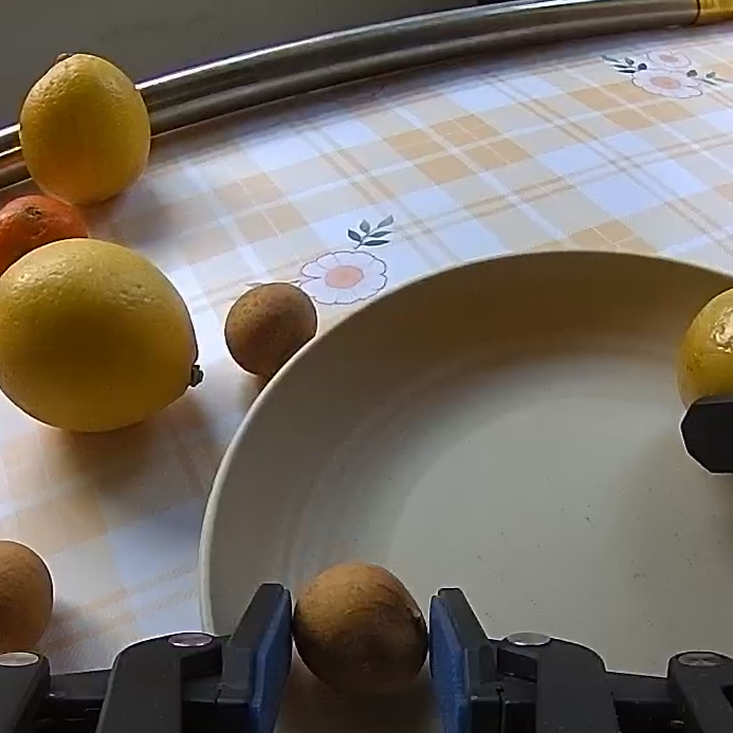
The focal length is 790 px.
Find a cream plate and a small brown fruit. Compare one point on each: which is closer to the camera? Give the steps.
Cream plate: at (484, 431), depth ~ 21.8 cm
Small brown fruit: at (361, 636), depth ~ 13.9 cm
Compare the depths: 13.9 < 21.8
Closer to the camera: small brown fruit
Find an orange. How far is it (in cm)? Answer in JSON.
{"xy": [32, 220], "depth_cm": 26.4}
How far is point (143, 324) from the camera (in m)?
0.204
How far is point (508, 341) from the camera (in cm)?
23.2
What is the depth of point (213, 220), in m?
0.308
